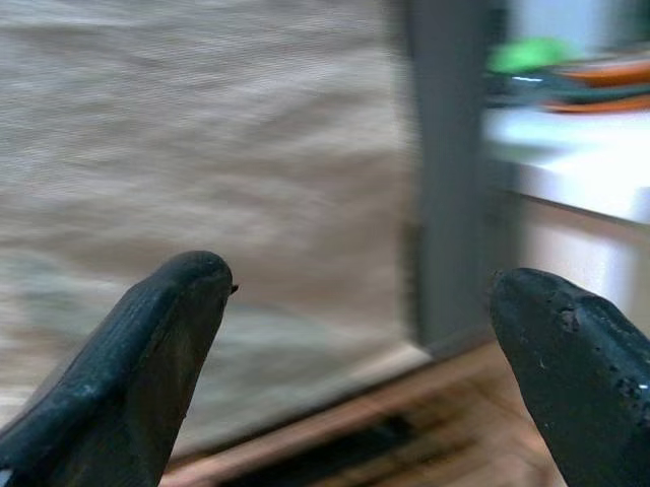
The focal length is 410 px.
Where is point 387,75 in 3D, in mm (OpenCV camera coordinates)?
(41, -109, 272)

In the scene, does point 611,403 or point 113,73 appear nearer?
point 611,403

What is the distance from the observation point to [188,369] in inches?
3.16

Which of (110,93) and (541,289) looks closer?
(541,289)

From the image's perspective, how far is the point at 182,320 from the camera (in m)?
0.074

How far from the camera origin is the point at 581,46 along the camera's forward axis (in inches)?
36.38

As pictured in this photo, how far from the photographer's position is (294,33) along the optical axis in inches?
9.70

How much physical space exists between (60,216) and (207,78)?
0.119m

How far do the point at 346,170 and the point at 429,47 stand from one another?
0.333 ft

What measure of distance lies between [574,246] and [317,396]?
30.0cm

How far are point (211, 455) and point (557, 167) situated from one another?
40.2 centimetres

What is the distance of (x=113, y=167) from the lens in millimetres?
240

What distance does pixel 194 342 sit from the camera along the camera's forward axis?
3.26 inches

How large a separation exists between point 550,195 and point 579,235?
0.160 ft

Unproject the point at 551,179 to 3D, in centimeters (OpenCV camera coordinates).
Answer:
(22.4, -6.0, 40.7)

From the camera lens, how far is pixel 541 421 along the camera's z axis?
0.082m

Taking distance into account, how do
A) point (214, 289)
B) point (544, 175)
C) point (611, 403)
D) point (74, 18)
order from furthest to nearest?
point (544, 175) > point (74, 18) > point (214, 289) > point (611, 403)

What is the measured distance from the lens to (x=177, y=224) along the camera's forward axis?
260 mm

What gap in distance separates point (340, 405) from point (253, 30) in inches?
11.54

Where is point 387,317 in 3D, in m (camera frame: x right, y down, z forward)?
(0.051, 0.064, 0.341)

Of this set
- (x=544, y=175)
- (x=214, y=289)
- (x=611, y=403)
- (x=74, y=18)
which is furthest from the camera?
(x=544, y=175)

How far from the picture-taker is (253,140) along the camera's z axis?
25.6 cm
